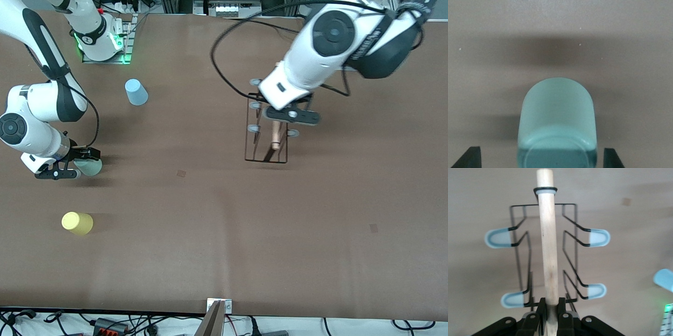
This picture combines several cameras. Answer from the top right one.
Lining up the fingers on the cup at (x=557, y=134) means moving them 1.0 cm to the right and 2.6 cm up.
